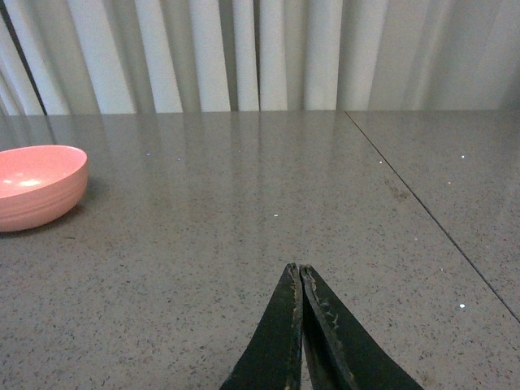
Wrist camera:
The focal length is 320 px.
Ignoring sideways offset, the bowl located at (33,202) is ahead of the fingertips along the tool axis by 17.2 centimetres.
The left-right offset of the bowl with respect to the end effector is 21.3 centimetres to the left.
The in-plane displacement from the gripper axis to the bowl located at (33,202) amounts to 21.3 centimetres to the left and 7.8 centimetres down.
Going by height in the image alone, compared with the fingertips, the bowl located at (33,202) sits higher.
